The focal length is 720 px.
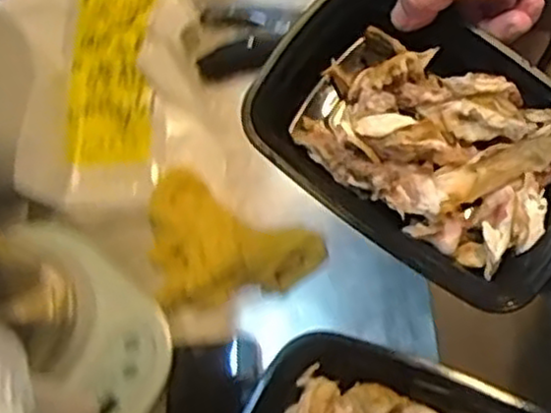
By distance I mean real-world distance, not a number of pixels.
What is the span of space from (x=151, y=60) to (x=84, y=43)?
77 mm

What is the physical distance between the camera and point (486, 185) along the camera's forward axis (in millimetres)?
429

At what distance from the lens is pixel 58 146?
0.755 metres

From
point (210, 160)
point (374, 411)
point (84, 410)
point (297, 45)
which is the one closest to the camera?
point (374, 411)

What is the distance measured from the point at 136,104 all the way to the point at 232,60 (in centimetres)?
10.2

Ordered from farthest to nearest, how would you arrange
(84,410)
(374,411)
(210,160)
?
(210,160)
(84,410)
(374,411)

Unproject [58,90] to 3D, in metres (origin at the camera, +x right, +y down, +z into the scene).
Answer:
(-0.210, -0.119, 0.773)

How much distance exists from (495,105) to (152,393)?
400mm

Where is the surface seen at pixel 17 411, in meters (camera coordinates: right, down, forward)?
(-0.112, 0.091, 0.369)

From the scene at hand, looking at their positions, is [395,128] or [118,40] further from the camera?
[118,40]

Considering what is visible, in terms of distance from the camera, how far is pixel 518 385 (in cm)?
76.2

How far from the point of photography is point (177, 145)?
0.732 meters

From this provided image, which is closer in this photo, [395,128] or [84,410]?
[395,128]

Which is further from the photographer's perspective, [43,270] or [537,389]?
[537,389]

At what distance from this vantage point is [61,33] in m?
0.772

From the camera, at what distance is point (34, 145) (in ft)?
2.423

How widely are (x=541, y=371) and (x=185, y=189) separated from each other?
1.384 feet

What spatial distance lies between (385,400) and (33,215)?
1.450 feet

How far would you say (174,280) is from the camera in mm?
685

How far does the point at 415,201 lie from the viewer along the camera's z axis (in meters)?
0.421

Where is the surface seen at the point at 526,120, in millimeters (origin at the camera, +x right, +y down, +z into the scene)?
(153, -52, 417)

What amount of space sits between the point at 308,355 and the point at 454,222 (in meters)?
0.113

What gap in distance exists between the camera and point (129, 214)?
2.437 ft
